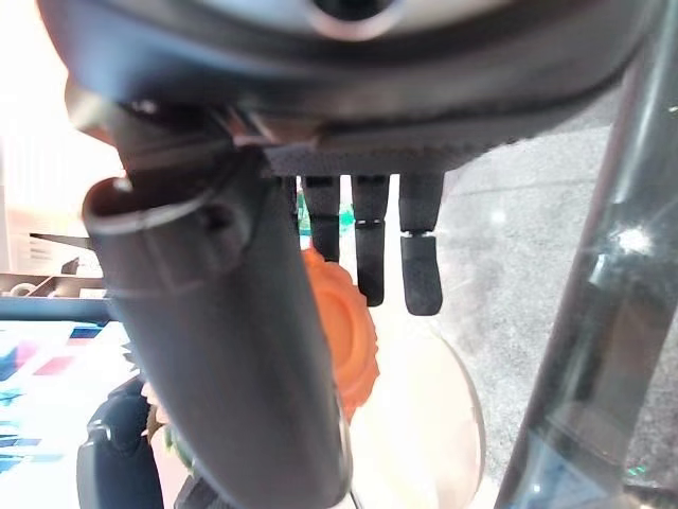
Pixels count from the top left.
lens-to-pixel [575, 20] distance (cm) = 4.0
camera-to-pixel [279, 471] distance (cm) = 6.3
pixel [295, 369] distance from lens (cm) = 5.8
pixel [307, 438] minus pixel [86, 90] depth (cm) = 2.0
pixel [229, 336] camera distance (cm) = 4.9
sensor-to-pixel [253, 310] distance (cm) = 5.0
